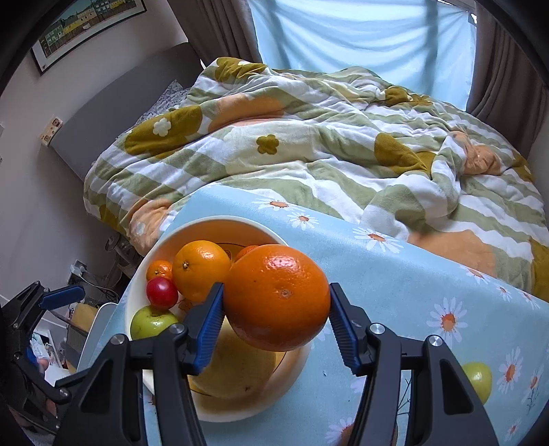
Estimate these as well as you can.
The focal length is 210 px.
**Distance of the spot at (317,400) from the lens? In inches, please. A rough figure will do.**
6 inches.

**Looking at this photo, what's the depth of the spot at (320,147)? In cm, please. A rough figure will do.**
54 centimetres.

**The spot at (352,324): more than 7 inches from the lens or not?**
No.

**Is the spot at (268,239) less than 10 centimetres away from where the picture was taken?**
No.

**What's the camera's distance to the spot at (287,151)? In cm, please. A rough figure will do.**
56 centimetres.

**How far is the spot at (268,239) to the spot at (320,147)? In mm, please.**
441 millimetres.

